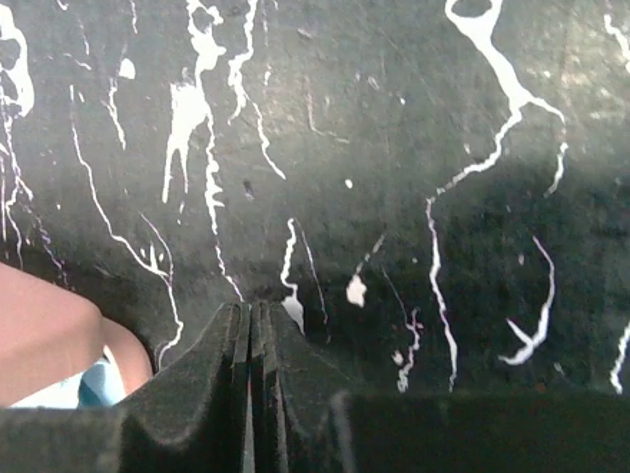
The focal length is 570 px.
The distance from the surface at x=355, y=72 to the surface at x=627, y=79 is 50 millimetres.
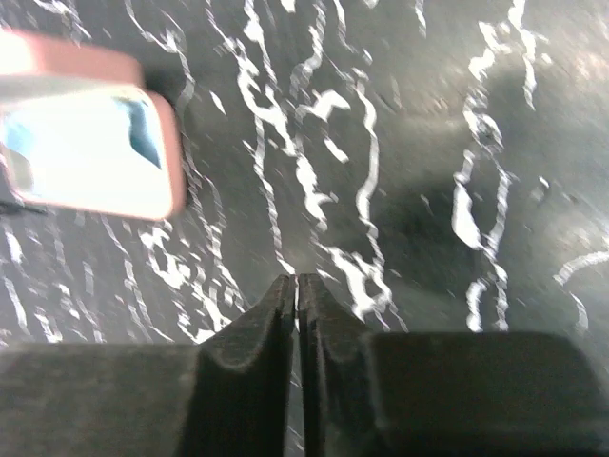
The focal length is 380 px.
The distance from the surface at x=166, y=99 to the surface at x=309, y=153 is 93 millimetres.
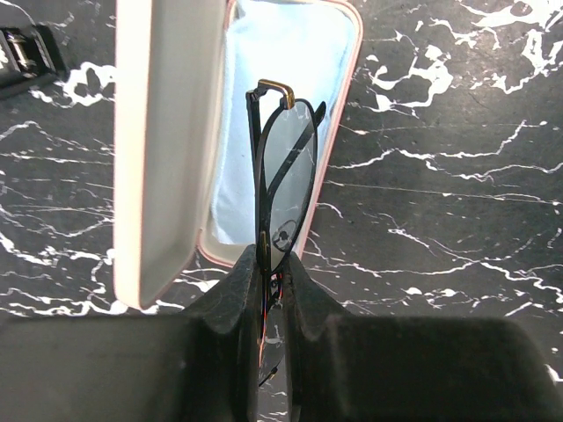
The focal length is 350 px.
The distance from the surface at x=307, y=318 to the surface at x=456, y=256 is 177 millimetres.
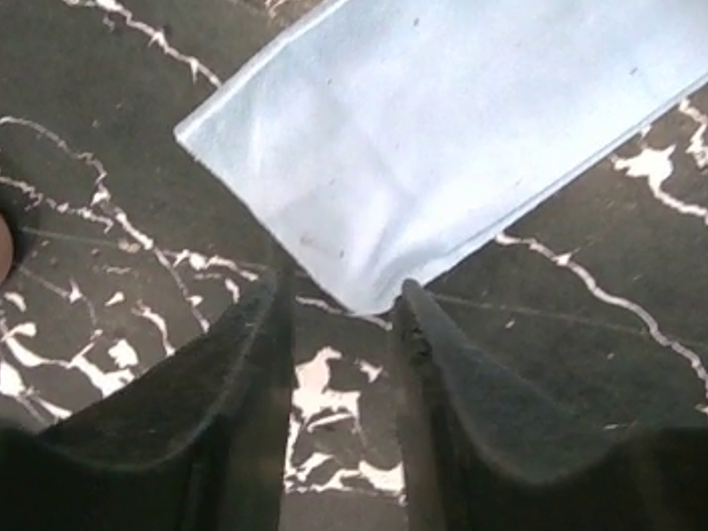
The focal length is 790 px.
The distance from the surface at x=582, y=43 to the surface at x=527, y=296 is 60 millimetres.
